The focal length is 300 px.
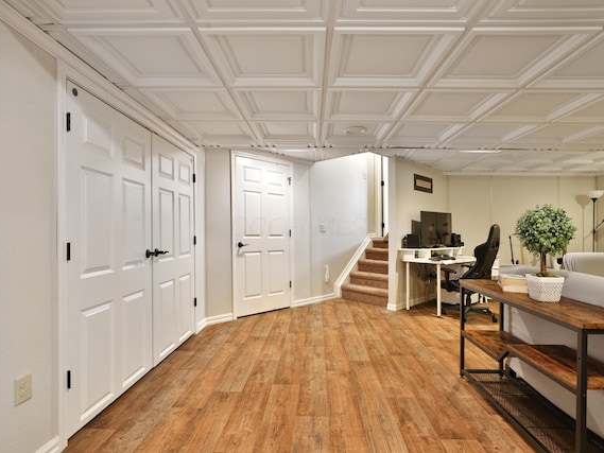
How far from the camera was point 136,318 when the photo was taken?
2.34m

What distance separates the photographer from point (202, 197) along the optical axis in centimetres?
370

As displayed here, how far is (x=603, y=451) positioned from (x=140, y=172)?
11.1 feet

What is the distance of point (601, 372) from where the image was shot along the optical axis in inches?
58.3

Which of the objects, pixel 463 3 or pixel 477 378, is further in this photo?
pixel 477 378

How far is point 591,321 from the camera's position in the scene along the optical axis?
1390 mm

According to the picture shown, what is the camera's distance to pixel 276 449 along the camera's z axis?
1.63 m

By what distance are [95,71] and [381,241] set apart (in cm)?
500

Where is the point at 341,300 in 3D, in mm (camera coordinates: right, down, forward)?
(651, 1238, 5063)

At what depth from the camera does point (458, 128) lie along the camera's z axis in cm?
314

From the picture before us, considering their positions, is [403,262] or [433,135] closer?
[433,135]

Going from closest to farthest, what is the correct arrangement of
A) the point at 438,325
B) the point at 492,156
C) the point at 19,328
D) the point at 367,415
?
1. the point at 19,328
2. the point at 367,415
3. the point at 438,325
4. the point at 492,156

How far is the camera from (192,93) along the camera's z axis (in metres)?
2.31

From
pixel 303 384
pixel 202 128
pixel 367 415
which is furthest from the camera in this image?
pixel 202 128

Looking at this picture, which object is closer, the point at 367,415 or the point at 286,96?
the point at 367,415

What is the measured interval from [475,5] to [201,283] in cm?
345

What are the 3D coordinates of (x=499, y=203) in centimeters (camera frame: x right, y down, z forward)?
(398, -47, 617)

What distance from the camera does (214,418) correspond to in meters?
1.91

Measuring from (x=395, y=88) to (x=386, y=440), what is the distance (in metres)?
2.24

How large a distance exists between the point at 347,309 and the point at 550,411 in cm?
272

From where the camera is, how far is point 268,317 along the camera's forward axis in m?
4.08

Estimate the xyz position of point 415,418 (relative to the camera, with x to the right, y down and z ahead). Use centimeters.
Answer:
(71, 120, 190)

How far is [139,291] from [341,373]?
69.1 inches
